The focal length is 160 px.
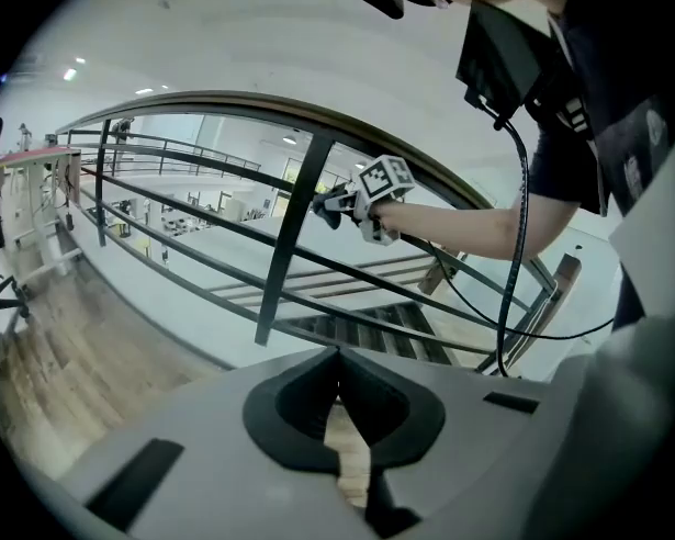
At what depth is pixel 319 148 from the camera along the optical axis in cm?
34.4

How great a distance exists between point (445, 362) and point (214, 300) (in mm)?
1796

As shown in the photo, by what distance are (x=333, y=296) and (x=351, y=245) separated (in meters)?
0.733

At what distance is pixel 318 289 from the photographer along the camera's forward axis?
7.113ft

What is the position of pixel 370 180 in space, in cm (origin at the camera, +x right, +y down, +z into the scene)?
(6.1, -16.7, 28.3)

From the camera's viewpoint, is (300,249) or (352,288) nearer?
(300,249)

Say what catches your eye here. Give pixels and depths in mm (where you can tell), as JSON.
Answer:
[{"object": "handrail", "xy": [313, 111]}, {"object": "post", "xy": [283, 252], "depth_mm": 460}, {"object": "black cable", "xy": [521, 233]}]

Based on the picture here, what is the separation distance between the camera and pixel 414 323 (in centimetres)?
187.6

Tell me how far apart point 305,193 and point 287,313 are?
2.218 metres

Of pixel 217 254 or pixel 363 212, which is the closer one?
pixel 363 212

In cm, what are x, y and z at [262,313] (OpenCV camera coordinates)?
(-26.9, 15.7, 55.9)

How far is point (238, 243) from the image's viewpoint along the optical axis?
200.2 cm

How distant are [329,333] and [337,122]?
6.525 ft

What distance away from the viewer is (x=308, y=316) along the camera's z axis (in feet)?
7.466

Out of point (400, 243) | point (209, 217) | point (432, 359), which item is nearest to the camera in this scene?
point (209, 217)

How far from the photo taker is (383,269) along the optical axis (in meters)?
2.035

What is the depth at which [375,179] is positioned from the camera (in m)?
0.277

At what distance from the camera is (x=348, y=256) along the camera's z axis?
6.573 ft
